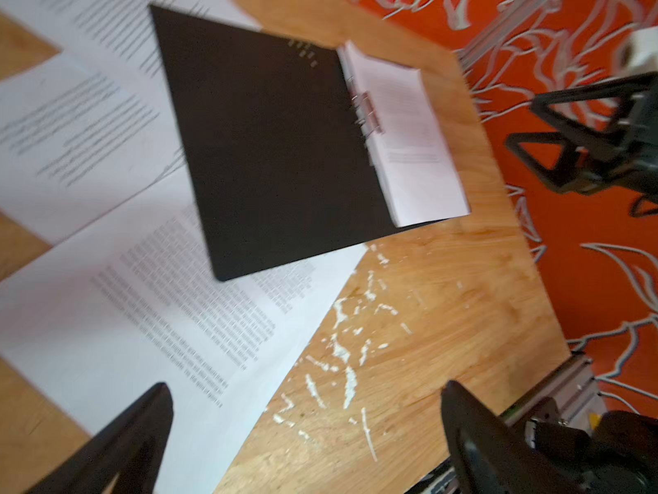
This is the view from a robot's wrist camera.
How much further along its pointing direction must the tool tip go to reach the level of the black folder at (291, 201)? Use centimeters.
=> 25.4 centimeters.
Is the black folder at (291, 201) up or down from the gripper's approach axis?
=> Down.
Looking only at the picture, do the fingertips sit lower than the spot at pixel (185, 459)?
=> No.
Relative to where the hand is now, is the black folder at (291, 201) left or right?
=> Left.
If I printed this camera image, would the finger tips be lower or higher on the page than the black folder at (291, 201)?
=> Lower.
